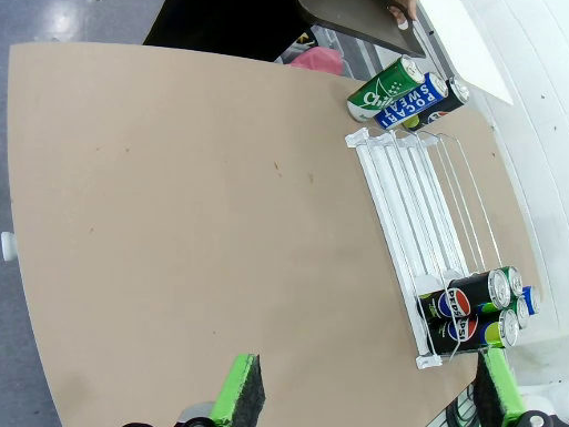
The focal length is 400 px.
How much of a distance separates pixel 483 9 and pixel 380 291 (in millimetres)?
1941

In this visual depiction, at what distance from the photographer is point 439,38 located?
3.501 feet

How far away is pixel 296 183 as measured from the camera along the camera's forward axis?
1.722 feet

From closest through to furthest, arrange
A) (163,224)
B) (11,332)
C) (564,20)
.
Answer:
(163,224)
(11,332)
(564,20)

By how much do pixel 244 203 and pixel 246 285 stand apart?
0.096 meters

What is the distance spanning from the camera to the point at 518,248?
0.948m

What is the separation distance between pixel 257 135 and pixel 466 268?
48.4 centimetres

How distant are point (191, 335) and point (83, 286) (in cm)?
11.5

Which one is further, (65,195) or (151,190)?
(151,190)

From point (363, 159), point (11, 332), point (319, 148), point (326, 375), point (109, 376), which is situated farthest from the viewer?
point (11, 332)

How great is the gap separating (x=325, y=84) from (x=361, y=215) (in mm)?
225

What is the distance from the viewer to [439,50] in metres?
1.087

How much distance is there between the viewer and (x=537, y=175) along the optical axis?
175.1 cm

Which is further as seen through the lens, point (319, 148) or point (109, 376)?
point (319, 148)

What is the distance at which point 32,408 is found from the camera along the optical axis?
887 mm

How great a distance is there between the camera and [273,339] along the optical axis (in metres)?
0.429

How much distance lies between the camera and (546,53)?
1.582 m

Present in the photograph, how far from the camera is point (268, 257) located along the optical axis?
461 millimetres

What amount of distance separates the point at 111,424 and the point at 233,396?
10.53 inches

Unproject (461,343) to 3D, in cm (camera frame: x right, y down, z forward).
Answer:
(25.3, 18.4, 51.4)

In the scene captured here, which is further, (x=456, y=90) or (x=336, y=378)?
(x=456, y=90)

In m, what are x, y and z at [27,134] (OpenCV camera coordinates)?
(-0.252, -0.080, 0.333)

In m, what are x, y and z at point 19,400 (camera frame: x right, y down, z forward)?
(-0.762, 0.512, 0.871)
